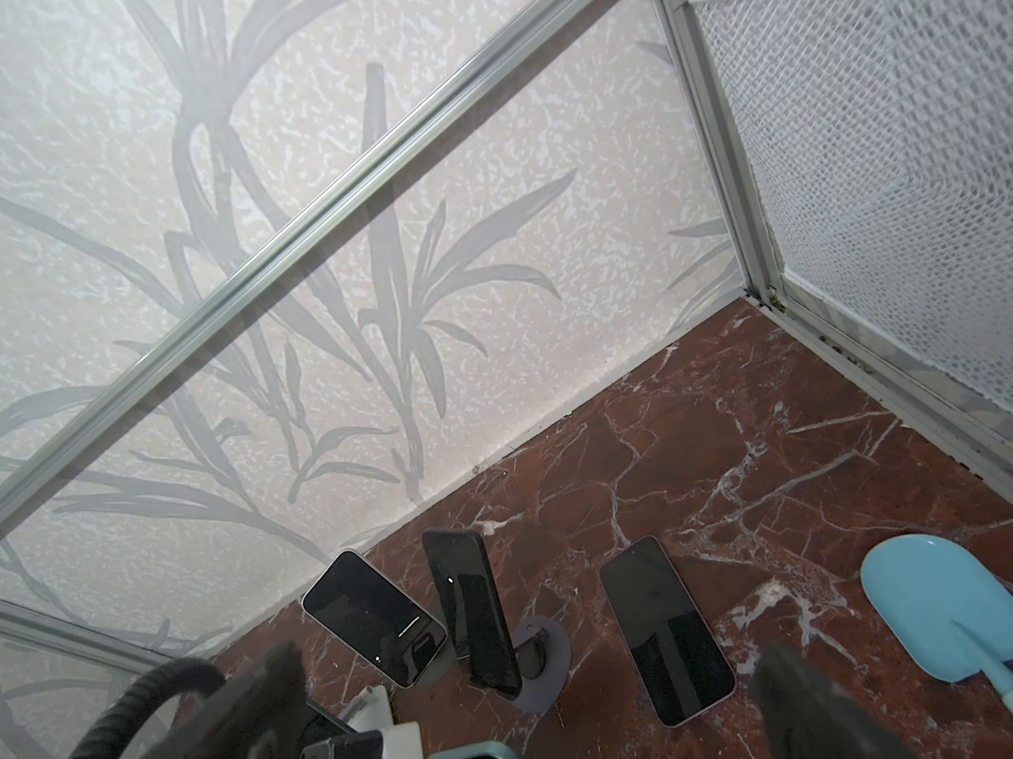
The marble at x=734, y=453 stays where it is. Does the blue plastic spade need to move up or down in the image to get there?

up

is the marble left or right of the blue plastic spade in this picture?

left

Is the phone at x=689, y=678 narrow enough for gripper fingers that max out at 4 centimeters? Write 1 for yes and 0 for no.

0

